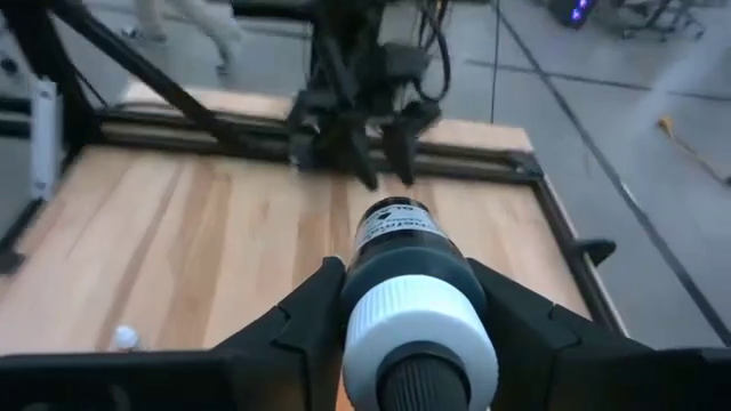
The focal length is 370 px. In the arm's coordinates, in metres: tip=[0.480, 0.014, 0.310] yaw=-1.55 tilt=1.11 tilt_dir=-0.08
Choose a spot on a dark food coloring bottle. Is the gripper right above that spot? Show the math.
Dark food coloring bottle: pixel (402, 257)
Where the gripper would land: (402, 271)
Gap right in the picture ≈ -0.007 m
Gap up in the picture ≈ -0.013 m (measured in the arm's xy plane; from this camera angle, the point appears above the landing spot)
Picture right, in the arm's axes = (cos(yaw), sin(yaw)) = (cos(-1.55), sin(-1.55)) = (0.021, -1.000)
Picture up, in the arm's axes = (-sin(yaw), cos(yaw)) = (1.000, 0.021)
Move = gap right × picture right + gap up × picture up = -0.007 × (0.021, -1.000) + (-0.013) × (1.000, 0.021) = (-0.013, 0.007) m
Goal = tip + move = (0.480, 0.014) + (-0.013, 0.007) = (0.467, 0.021) m
Length of the move = √((-0.013)² + 0.007²) = 0.015 m
Lined up (within 0.02 m)? 0.015 < 0.02, so yes
